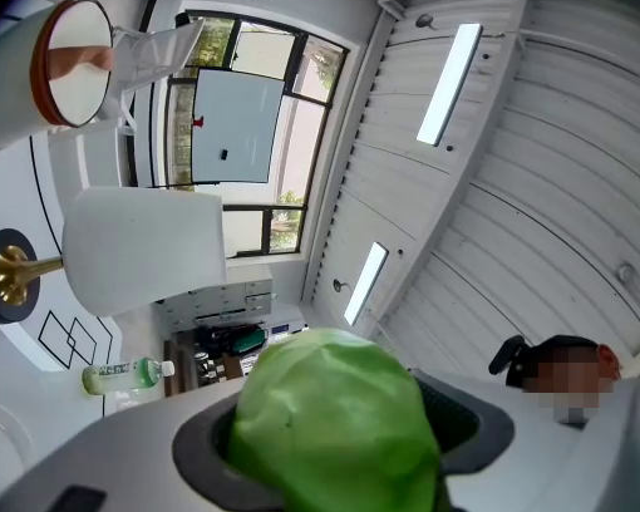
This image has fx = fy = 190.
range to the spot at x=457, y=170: 120 centimetres.
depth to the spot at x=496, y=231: 111 centimetres.
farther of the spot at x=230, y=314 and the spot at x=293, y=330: The spot at x=293, y=330.
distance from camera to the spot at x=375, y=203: 231 centimetres.
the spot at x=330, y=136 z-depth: 262 centimetres.
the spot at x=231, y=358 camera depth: 334 centimetres.
